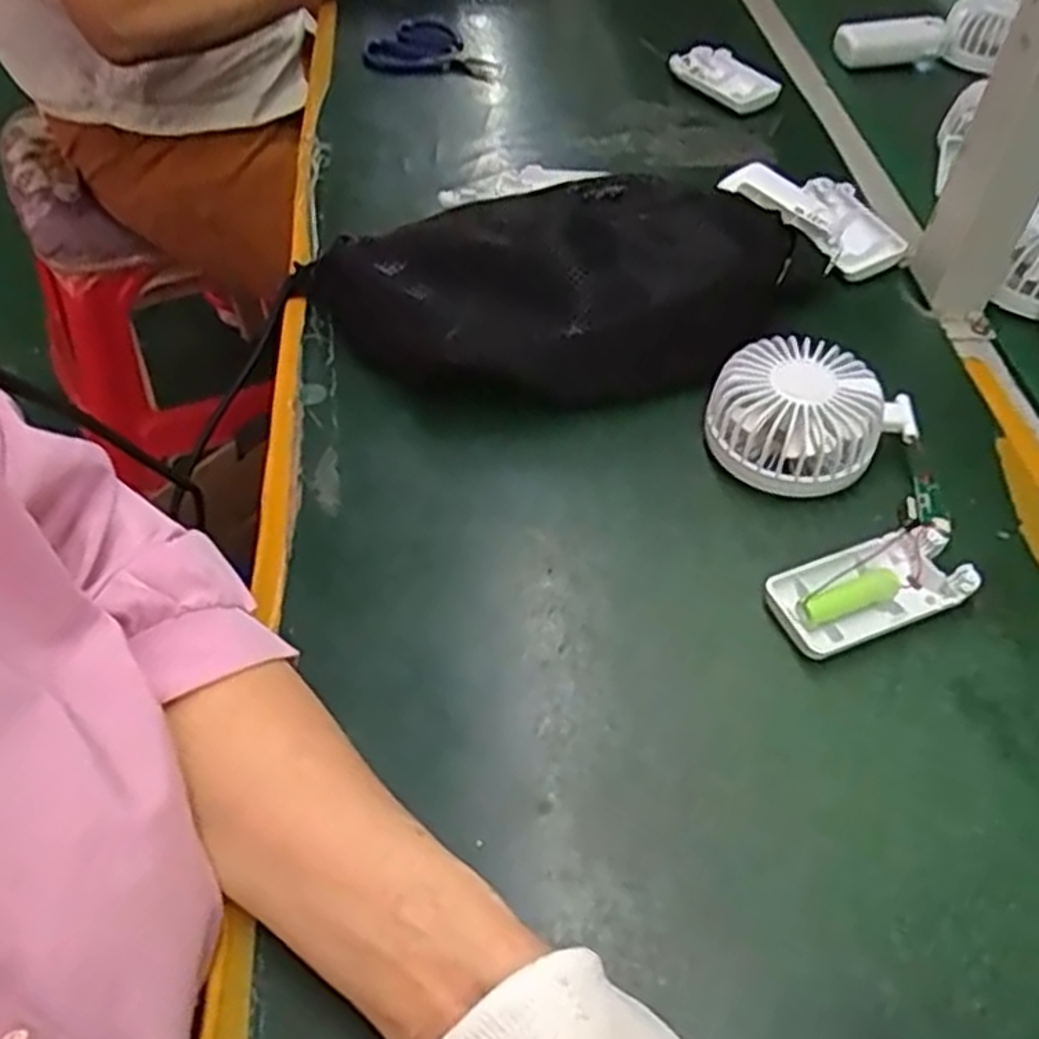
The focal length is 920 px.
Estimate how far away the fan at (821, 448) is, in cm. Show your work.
Opposite edges: (775, 335), (891, 633)
True span ≈ 16.1 cm
Span in pixels = √((891 - 775)² + (633 - 335)²) = 320 px
Distance = focal length · true span / span in pixels = 920 · 16.1 / 320 = 46.3 cm
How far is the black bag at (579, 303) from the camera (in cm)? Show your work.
Opposite edges: (345, 342), (799, 246)
True span ≈ 27.7 cm
Span in pixels = √((799 - 345)² + (342 - 246)²) = 464 px
Distance = focal length · true span / span in pixels = 920 · 27.7 / 464 = 54.9 cm
